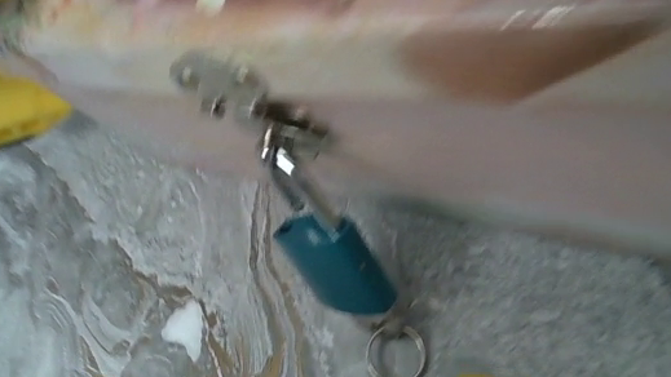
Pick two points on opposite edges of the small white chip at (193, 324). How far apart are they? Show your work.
True span: about 1.4 cm
Edges: (179, 344), (203, 313)
Span in pixels = sqrt((203 - 179)^2 + (344 - 313)^2) = 39 px
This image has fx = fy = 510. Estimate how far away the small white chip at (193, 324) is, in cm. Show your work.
Distance = focal length * true span / span in pixels = 510 * 1.4 / 39 = 18.3 cm
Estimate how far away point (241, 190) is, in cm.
18.9
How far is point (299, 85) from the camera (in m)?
0.085
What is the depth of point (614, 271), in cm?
11.2
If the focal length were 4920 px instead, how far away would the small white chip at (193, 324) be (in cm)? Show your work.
Distance = focal length * true span / span in pixels = 4920 * 1.4 / 39 = 176.6 cm
